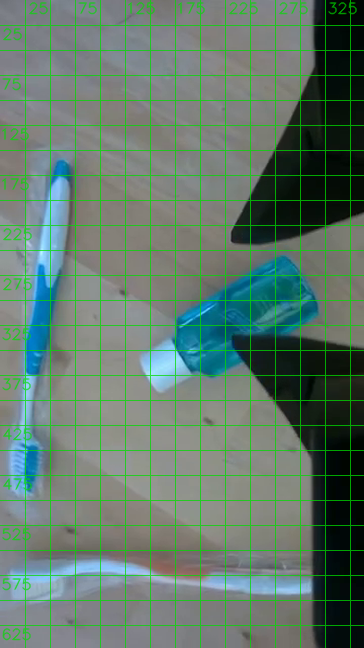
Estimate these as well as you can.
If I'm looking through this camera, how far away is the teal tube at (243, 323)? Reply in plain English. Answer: The teal tube at (243, 323) is at a depth of 0.154 meters.
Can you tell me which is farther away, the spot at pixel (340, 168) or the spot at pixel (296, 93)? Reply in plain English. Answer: Of the spot at pixel (340, 168) and the spot at pixel (296, 93), the camera is farther from the spot at pixel (296, 93).
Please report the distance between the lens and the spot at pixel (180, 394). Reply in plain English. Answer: The camera's distance to the spot at pixel (180, 394) comes out to 0.176 meters.
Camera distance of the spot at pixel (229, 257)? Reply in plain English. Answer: The spot at pixel (229, 257) sits 0.174 meters from the camera.
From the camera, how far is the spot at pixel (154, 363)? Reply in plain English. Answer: The spot at pixel (154, 363) has a depth from the camera of 0.159 meters.
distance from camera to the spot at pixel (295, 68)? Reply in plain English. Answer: Along the camera's viewing axis, the spot at pixel (295, 68) is 0.172 meters out.
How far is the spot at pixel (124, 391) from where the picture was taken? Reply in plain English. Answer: The spot at pixel (124, 391) lies at roughly 0.178 meters from the camera.
